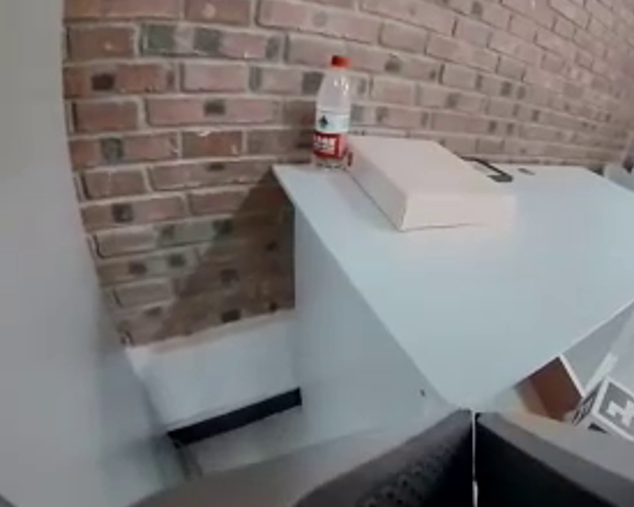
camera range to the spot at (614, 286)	419mm
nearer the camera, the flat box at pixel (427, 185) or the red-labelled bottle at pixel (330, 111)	The flat box
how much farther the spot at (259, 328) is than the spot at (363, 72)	223mm
